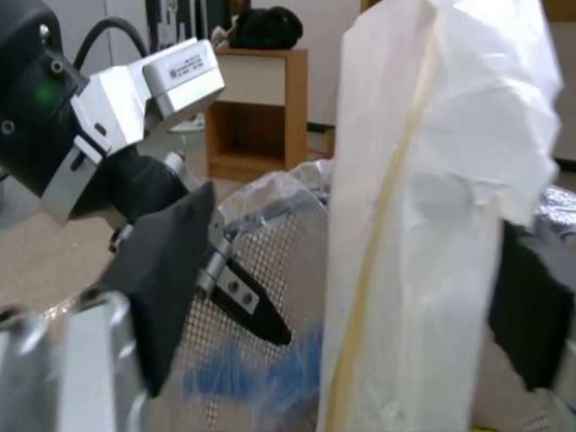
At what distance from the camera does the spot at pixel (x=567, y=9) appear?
I'd say 1.54 m.
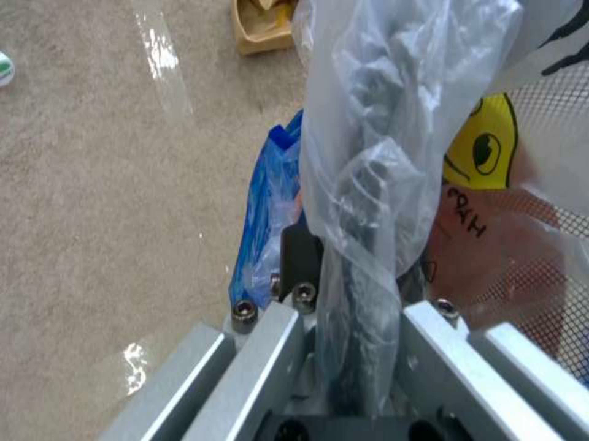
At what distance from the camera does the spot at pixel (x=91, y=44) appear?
I'd say 0.44 m.
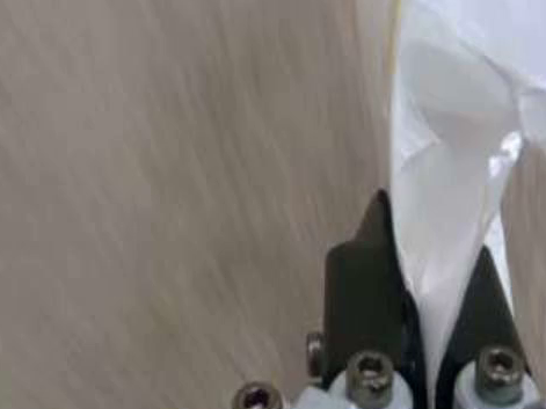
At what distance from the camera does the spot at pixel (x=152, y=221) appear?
I'd say 0.17 m.
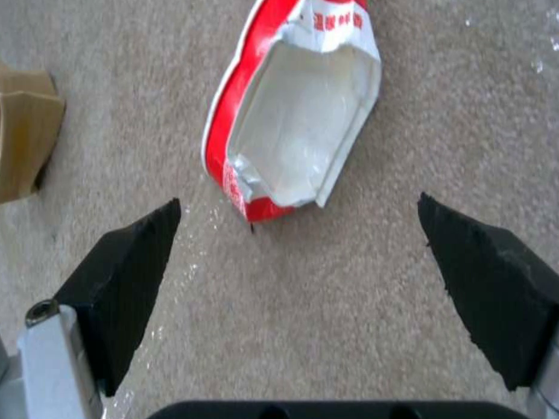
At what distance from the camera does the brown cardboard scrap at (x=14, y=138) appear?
I'd say 0.36 m.
